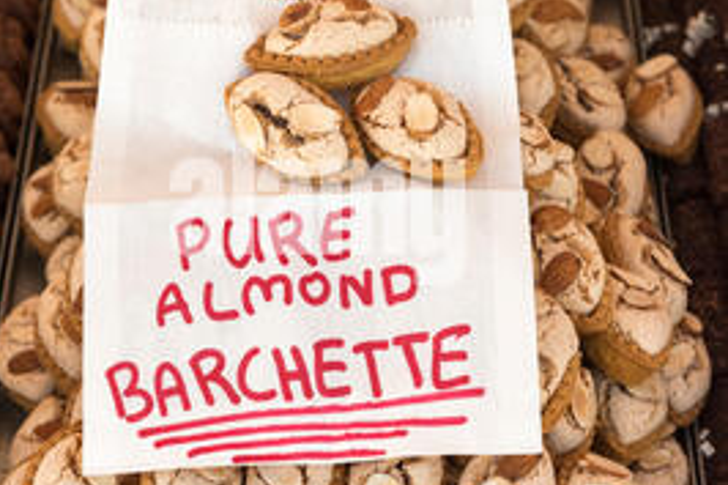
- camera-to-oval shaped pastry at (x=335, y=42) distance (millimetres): 784
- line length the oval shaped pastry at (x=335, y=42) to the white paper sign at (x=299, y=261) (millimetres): 83
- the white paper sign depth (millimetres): 766
